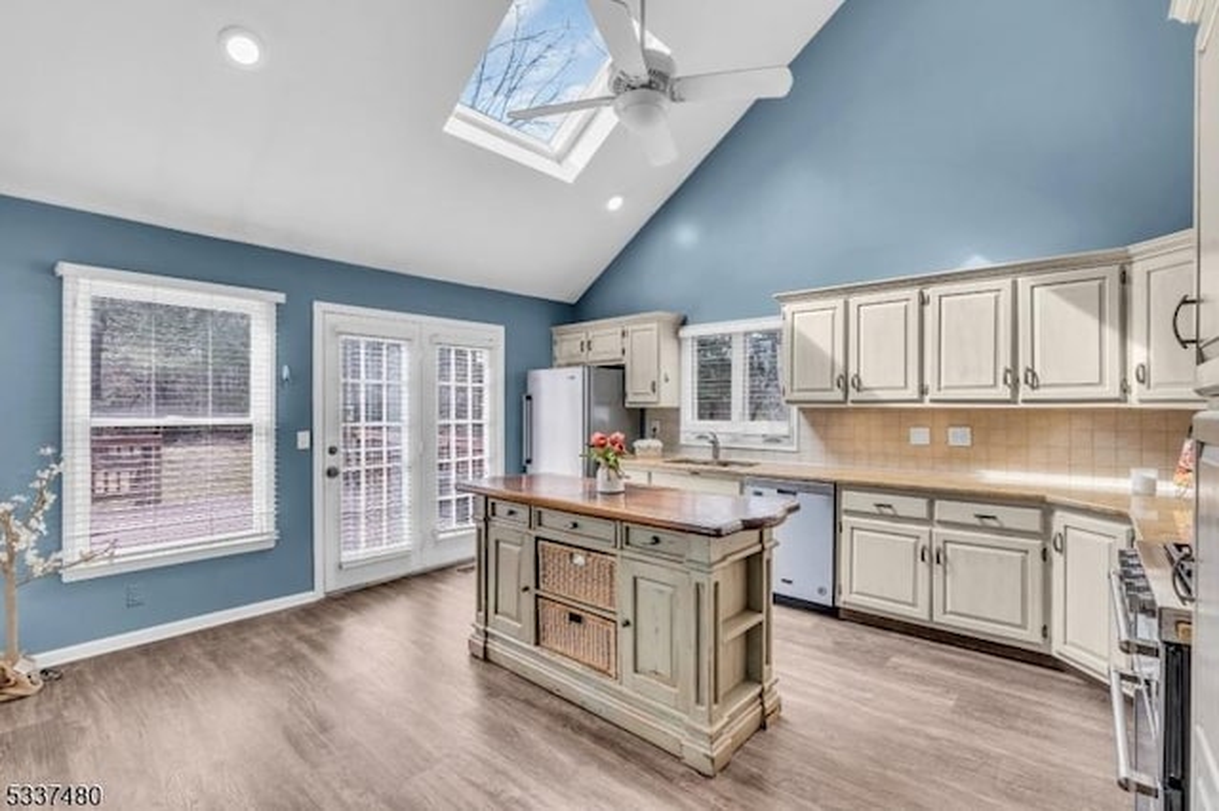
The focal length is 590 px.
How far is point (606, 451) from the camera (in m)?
2.98
